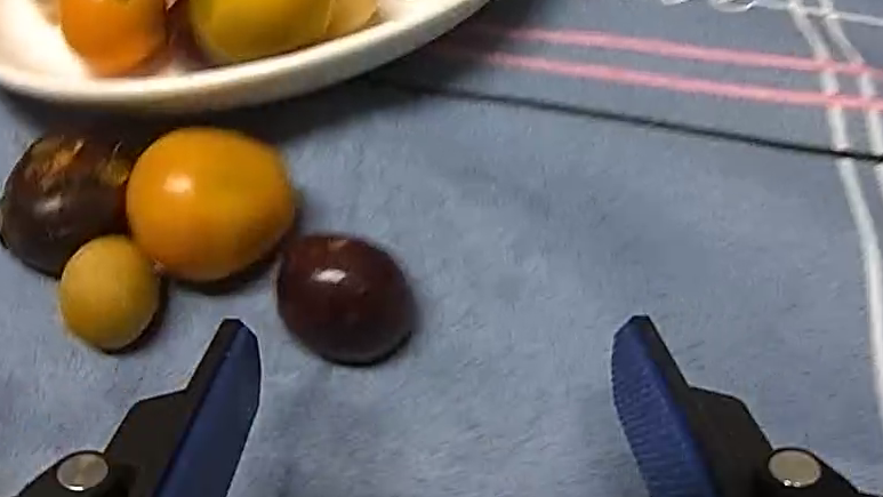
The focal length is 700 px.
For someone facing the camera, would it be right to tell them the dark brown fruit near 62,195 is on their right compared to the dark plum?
Yes.
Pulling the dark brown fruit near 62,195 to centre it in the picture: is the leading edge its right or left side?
Right.
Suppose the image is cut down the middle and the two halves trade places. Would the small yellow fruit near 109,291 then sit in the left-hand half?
No.
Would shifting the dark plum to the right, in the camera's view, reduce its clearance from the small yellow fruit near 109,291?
No.
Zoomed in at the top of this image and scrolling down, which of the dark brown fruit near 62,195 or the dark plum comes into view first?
The dark brown fruit.
